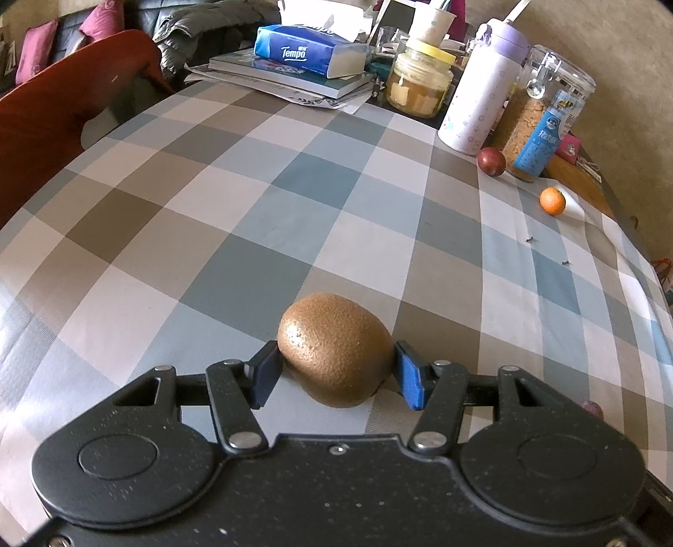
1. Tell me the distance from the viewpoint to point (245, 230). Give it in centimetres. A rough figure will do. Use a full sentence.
Seen from the camera, point (245, 230) lies at a depth of 22 cm.
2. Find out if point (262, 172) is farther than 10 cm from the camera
yes
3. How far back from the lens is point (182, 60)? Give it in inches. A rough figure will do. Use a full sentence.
Point (182, 60) lies at roughly 19 in from the camera.
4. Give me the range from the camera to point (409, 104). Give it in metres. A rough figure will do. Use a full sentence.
In camera coordinates, point (409, 104) has a depth of 0.41 m.
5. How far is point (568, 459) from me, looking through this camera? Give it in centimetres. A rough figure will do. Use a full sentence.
From where the picture was taken, point (568, 459) is about 4 cm away.
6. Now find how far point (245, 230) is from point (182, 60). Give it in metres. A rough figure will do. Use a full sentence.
Between point (182, 60) and point (245, 230), the distance is 0.56 m.
